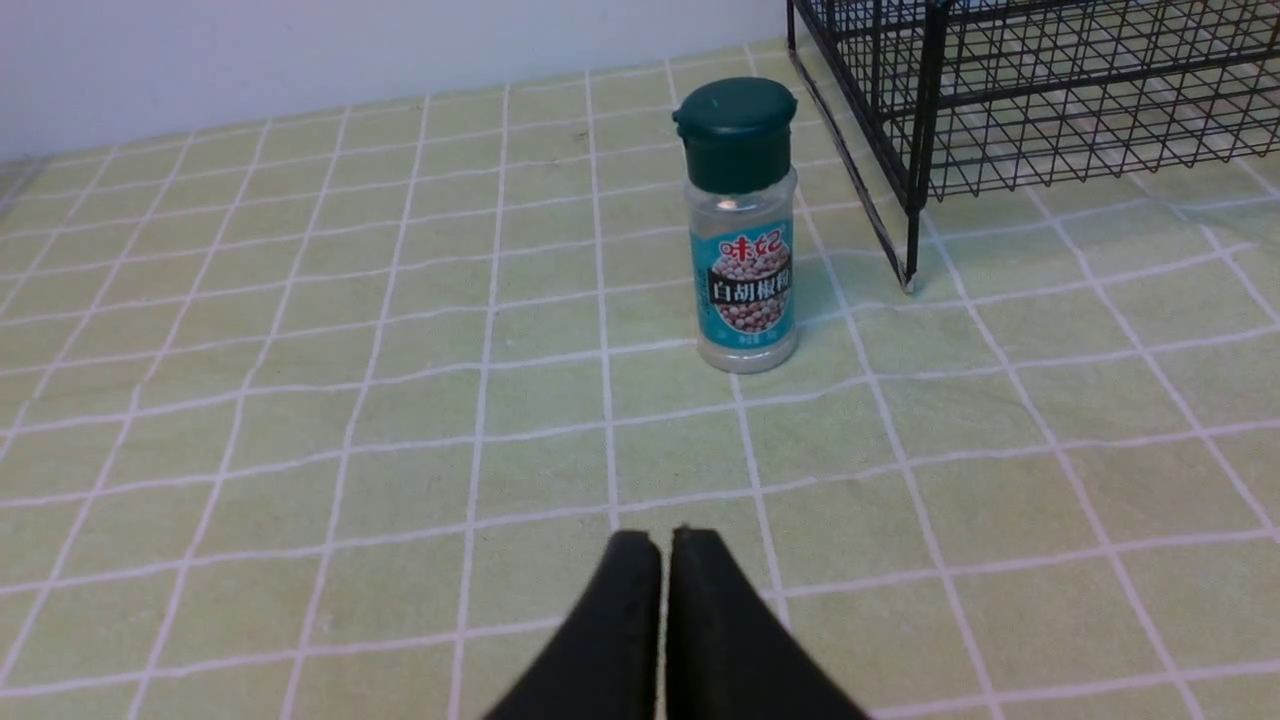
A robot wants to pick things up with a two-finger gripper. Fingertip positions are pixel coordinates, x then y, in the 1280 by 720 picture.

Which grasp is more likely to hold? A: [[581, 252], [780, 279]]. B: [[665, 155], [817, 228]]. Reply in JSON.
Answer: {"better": "B", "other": "misses"}

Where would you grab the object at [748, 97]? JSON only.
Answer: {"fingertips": [[647, 194], [831, 180]]}

